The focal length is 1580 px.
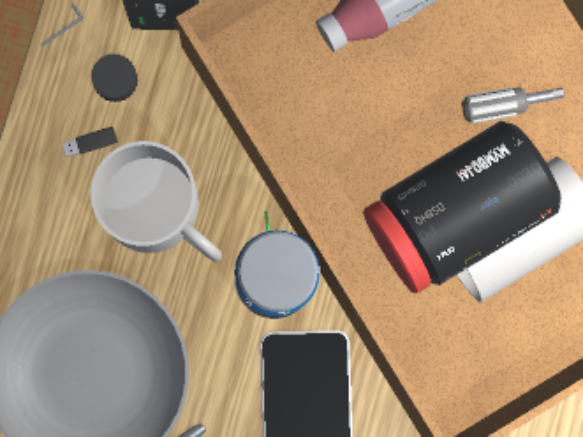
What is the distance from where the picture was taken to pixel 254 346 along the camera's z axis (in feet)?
4.31

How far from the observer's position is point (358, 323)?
1251mm

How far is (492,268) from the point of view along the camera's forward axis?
1258 millimetres

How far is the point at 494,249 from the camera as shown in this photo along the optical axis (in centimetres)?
121.1

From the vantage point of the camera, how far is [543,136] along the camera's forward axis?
133.4 centimetres

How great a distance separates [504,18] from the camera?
134.2cm

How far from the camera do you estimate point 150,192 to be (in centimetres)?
131.8

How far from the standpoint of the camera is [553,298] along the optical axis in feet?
4.34
